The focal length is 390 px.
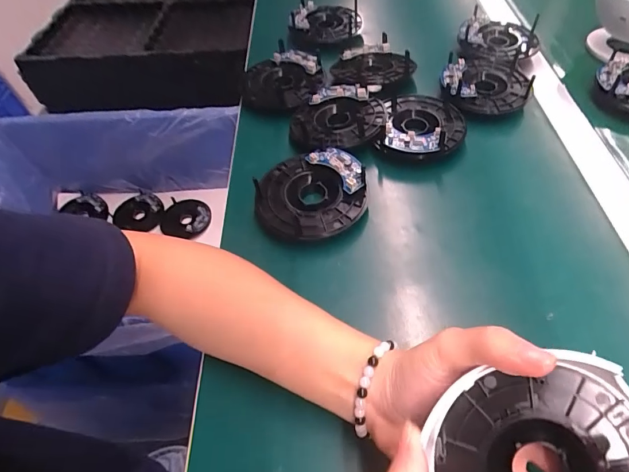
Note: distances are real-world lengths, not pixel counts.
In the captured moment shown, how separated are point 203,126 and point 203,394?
0.586 metres

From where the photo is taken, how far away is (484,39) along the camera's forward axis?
498mm

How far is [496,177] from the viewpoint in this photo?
372mm

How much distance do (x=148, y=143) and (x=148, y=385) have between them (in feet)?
1.505

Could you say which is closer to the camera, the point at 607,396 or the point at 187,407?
the point at 607,396

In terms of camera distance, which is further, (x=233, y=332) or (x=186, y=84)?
(x=186, y=84)

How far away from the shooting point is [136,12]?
1017 mm

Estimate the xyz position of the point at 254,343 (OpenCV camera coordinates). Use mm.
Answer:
(-36, 66, 247)

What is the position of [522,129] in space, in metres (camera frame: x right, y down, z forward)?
(0.225, -0.115, 0.406)

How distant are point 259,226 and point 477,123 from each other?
25.8 cm

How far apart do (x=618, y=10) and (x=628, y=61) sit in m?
0.061

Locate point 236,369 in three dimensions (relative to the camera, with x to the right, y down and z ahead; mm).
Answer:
(-52, 90, 274)

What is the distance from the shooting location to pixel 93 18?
1042 mm

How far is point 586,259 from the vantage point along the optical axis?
298 mm

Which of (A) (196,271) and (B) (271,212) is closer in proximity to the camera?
(A) (196,271)

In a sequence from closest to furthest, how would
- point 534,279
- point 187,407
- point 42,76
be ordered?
point 534,279, point 187,407, point 42,76

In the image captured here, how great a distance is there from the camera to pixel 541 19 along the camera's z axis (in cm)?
127.4

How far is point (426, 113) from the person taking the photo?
411 millimetres

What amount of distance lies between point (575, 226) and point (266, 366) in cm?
28.2

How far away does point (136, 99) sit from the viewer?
900mm

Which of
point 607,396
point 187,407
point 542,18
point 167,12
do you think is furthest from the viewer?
point 542,18

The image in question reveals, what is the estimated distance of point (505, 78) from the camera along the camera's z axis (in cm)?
44.8

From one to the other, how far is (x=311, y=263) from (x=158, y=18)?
918 mm
